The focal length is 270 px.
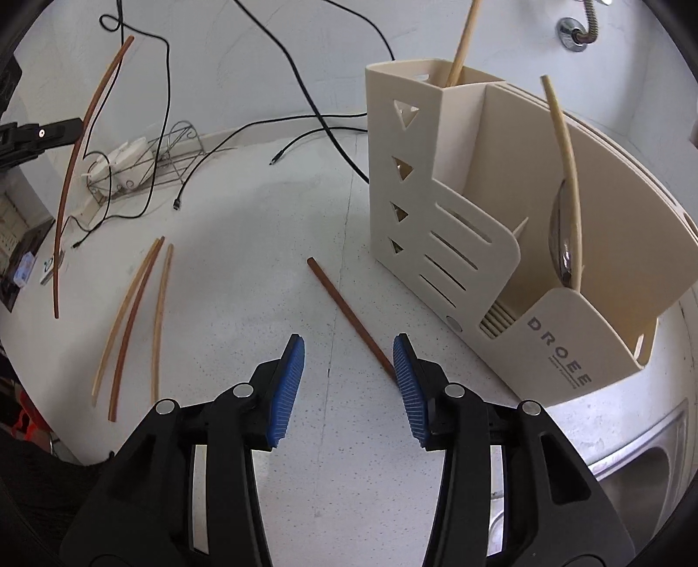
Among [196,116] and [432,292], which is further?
[196,116]

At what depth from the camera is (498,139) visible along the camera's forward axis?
0.381 ft

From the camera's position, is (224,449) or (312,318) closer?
(224,449)

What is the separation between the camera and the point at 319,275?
0.797ft

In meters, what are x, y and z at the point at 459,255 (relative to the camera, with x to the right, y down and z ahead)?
(0.065, -0.012, 0.146)

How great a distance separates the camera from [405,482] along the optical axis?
142 millimetres

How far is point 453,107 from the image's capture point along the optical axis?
9.9 centimetres

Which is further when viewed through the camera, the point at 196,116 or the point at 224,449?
the point at 196,116

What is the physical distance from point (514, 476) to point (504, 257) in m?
0.099

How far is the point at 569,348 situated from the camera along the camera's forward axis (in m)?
0.099

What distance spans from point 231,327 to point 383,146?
19.2 centimetres

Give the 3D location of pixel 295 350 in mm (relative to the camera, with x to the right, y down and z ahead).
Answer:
(-21, 31, 107)

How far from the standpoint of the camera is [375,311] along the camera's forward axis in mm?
220

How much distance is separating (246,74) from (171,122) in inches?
7.49

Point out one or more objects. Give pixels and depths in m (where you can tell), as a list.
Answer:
- light chopstick (462,48)
- steel sink (632,471)
- cream utensil holder (458,244): 0.140 m
- metal spoon (562,231)

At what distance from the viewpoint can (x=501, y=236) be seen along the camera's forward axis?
0.111 meters

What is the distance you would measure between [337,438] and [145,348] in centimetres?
21.4

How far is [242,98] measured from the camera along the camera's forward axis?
0.350 metres
